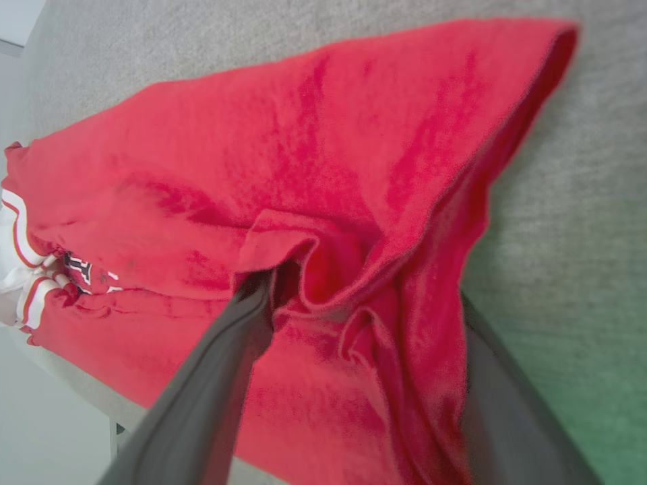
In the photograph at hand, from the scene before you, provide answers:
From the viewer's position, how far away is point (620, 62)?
0.058m

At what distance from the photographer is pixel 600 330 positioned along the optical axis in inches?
2.59

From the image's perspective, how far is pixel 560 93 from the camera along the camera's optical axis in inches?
2.48

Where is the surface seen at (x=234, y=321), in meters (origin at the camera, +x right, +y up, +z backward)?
(-0.021, -0.018, -0.078)

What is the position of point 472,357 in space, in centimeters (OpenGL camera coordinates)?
(3.2, -2.4, -6.8)

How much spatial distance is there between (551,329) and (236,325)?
0.072m

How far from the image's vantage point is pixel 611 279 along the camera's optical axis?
63 mm

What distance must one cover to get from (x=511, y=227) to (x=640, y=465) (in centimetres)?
5.8

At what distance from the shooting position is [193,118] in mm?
131

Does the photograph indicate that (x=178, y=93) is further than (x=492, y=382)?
Yes

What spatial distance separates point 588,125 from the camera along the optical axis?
0.062 metres

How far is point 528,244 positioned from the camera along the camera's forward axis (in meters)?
0.072

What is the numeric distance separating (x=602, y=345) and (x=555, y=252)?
2.2 cm

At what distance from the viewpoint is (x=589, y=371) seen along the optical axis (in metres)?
0.068

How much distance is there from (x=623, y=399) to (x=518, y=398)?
0.093 feet

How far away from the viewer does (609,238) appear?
6.3 cm

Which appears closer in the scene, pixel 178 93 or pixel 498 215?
pixel 498 215

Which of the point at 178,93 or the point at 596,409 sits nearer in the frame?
the point at 596,409

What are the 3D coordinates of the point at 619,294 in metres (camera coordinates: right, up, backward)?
(0.061, -0.011, -0.063)
